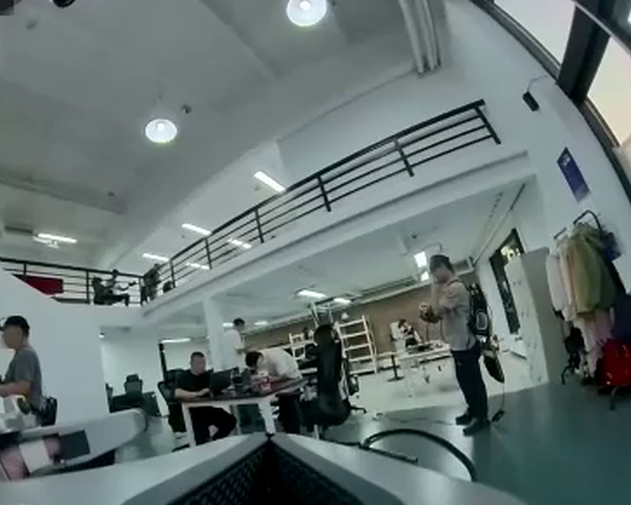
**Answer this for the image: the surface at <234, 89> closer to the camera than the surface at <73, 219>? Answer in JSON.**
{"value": true}

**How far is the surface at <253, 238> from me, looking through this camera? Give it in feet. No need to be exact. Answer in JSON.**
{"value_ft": 15}

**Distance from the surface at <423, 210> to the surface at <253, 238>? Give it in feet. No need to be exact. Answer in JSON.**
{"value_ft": 9}

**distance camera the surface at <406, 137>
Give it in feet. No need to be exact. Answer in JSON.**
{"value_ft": 12}

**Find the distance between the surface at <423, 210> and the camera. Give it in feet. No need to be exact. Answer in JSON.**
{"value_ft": 11}

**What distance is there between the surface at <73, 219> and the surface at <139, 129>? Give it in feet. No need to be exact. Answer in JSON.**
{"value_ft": 13}

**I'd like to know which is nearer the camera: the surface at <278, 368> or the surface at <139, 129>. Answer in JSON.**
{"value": "surface at <278, 368>"}

